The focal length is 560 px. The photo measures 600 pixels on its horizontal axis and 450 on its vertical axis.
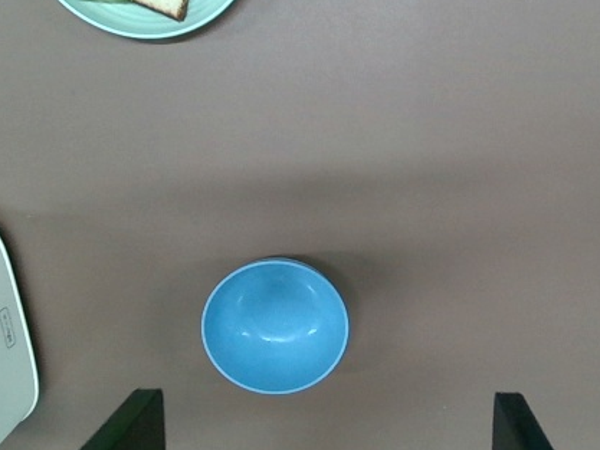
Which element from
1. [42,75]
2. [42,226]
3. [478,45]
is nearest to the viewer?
[478,45]

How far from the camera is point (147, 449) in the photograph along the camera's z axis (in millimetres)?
148

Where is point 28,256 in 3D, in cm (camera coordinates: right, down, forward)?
(-26.2, 3.0, 57.6)

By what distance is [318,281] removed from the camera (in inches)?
21.33

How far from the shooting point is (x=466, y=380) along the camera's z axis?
59.0cm

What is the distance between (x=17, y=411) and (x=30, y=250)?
0.153 metres

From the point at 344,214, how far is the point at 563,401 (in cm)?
32.2

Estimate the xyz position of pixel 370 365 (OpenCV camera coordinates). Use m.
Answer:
(0.075, 0.148, 0.591)

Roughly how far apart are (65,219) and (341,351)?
0.961ft

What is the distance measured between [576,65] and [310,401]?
43.5 cm

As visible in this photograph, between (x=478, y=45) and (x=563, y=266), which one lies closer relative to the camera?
(x=478, y=45)

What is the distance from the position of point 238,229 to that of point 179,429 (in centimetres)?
23.3

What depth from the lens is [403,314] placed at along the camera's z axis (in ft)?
1.878

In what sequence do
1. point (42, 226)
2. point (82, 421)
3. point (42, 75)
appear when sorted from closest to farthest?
point (42, 75)
point (42, 226)
point (82, 421)

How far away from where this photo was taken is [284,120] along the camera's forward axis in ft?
1.718

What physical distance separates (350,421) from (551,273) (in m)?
0.266

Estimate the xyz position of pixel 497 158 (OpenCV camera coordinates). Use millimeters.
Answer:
(191, -64, 521)

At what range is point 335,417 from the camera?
610 mm

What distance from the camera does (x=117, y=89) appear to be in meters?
0.525

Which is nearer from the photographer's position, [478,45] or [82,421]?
[478,45]

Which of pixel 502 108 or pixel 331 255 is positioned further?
pixel 331 255

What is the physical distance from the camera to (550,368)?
581 millimetres

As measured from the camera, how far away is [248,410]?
0.613 metres
